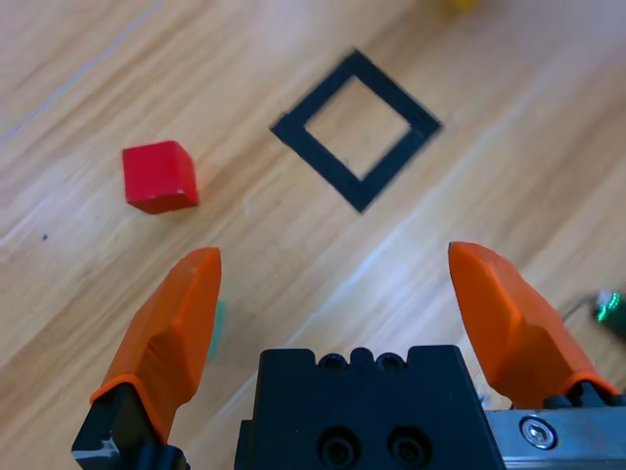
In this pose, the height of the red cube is 4.0 cm.
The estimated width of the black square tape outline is 9.7 cm.
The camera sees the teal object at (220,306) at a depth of 29.3 cm.
